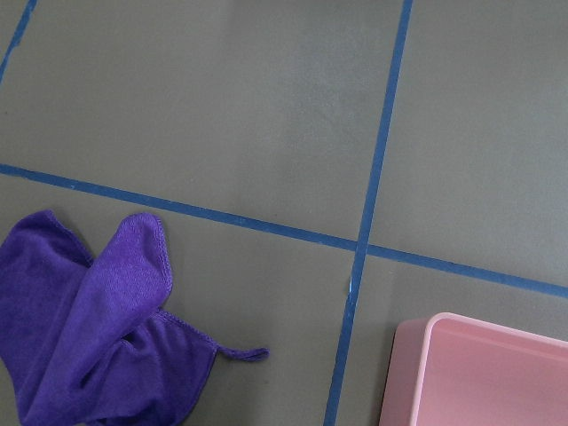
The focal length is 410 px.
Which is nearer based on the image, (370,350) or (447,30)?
(370,350)

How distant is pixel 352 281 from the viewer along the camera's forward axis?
39.6 cm

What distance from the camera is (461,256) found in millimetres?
402

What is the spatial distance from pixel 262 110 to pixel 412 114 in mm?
158

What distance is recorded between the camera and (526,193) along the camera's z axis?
1.366 ft

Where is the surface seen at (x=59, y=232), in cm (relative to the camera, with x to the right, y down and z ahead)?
(-21.8, 2.1, 39.6)

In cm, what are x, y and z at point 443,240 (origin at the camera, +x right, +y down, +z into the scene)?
(15.6, 2.9, 40.5)

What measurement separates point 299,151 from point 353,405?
24.8 centimetres

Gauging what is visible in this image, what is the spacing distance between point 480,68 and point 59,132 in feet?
1.481

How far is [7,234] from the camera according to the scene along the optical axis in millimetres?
402

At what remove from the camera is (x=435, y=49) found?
1.473 ft

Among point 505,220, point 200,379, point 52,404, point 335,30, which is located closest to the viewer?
point 52,404

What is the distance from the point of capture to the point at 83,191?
1.353 ft

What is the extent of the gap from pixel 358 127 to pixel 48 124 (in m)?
0.323

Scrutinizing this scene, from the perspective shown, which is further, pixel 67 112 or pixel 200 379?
pixel 67 112

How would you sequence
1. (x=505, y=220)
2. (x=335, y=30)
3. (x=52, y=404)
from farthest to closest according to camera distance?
1. (x=335, y=30)
2. (x=505, y=220)
3. (x=52, y=404)

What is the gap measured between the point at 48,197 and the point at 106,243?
0.253 ft

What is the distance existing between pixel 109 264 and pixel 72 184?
0.334ft

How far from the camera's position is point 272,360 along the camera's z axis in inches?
14.97

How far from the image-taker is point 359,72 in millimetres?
442

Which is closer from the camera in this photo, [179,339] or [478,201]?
[179,339]

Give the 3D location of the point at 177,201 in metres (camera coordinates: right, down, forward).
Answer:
(-0.107, -0.010, 0.411)

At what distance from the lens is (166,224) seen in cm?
40.6
